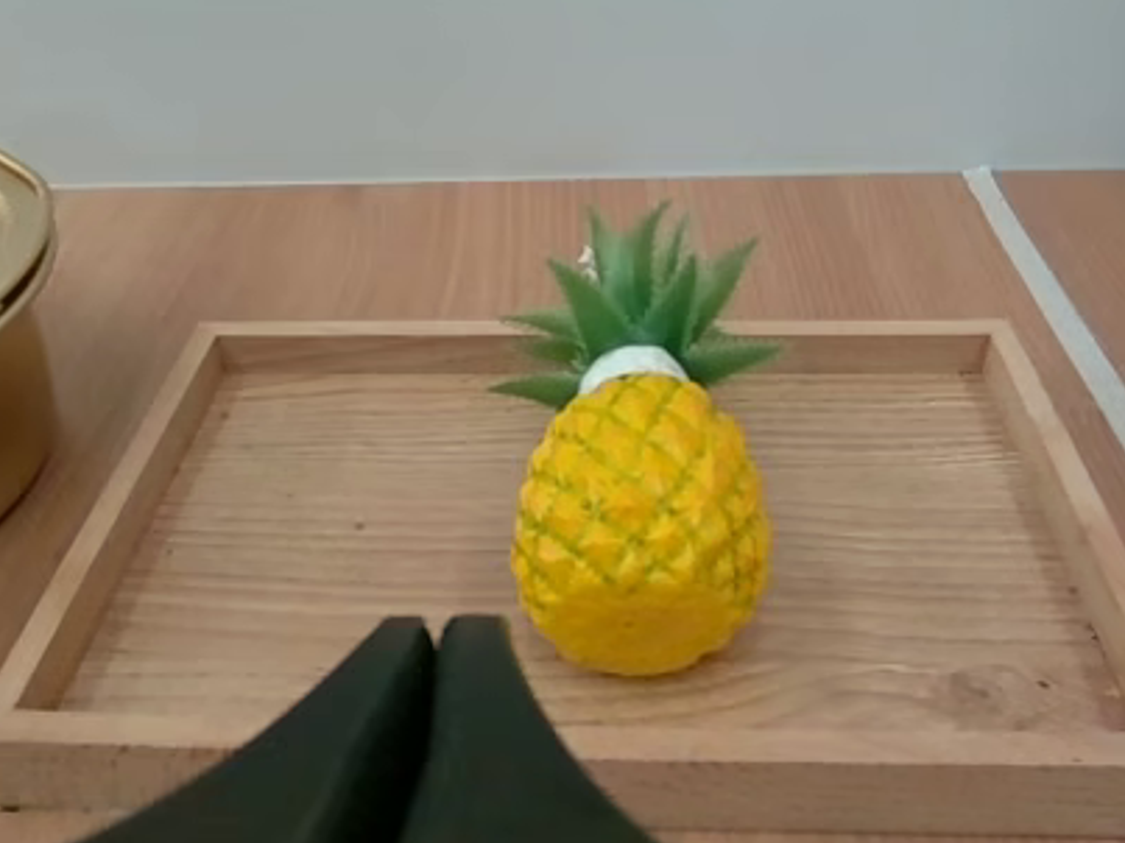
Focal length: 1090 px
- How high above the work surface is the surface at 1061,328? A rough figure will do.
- It's 0 millimeters up.
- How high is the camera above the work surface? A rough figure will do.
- It's 216 millimeters up.
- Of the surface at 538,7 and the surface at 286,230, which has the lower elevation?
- The surface at 286,230 is lower.
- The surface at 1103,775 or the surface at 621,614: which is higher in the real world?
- The surface at 621,614 is higher.
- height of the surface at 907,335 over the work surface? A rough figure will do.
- It's 23 millimeters up.
